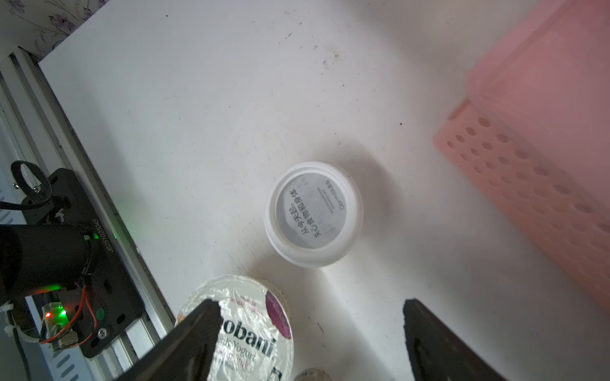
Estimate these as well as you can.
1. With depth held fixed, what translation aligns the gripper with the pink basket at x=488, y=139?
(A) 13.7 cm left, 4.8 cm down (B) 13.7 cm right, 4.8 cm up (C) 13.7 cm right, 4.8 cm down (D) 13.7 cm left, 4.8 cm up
B
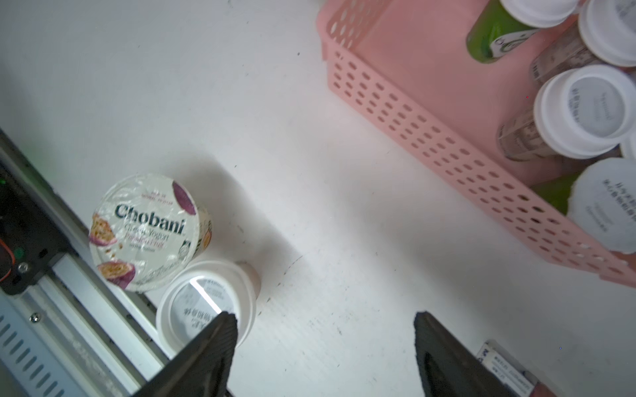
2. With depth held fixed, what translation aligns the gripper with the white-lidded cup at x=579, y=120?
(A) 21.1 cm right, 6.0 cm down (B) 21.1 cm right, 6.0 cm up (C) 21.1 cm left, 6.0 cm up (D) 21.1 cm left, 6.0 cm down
B
